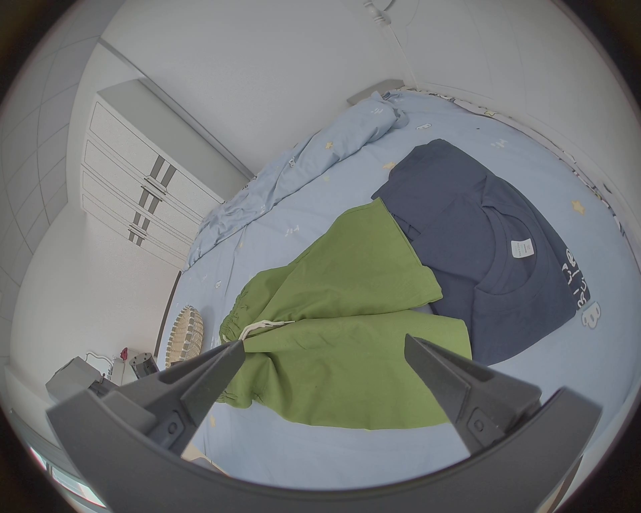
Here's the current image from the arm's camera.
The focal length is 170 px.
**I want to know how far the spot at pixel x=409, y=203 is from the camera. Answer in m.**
Approximately 0.32 m

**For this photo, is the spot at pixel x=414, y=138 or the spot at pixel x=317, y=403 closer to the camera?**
The spot at pixel x=317, y=403

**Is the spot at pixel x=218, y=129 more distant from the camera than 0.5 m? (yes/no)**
Yes

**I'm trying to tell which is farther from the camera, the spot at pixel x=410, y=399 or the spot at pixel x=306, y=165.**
The spot at pixel x=306, y=165

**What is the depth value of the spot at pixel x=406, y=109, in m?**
Approximately 0.53 m

